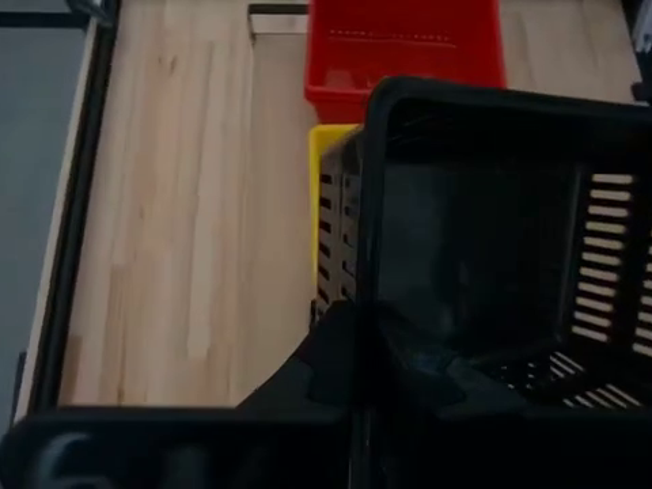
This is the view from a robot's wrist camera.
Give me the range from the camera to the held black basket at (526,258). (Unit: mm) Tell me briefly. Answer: Close to 196 mm.
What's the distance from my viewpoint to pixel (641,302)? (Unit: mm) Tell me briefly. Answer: 177 mm.
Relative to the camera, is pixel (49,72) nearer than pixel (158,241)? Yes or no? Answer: No
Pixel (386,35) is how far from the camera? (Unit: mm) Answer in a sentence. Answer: Pixel (386,35) sits about 407 mm away.
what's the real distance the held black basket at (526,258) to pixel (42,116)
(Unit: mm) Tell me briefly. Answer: Somewhere around 1733 mm.
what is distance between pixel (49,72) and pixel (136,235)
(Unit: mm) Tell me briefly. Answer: Roughly 1426 mm in a straight line.
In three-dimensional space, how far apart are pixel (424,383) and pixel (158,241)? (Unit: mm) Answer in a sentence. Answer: The distance is about 493 mm.
